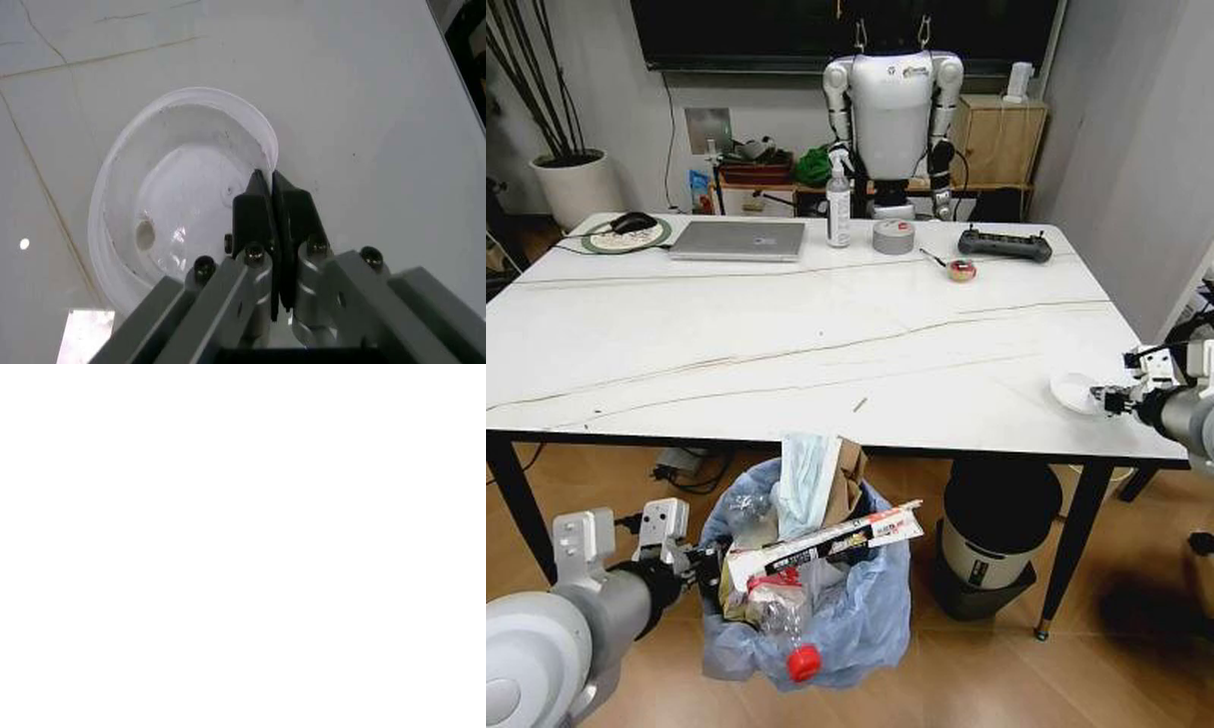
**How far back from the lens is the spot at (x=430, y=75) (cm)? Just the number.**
17.9

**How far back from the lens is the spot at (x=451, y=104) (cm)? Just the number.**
16.8

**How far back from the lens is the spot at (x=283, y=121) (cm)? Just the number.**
16.3

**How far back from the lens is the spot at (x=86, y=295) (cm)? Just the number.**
12.2

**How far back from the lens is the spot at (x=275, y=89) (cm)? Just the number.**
17.3

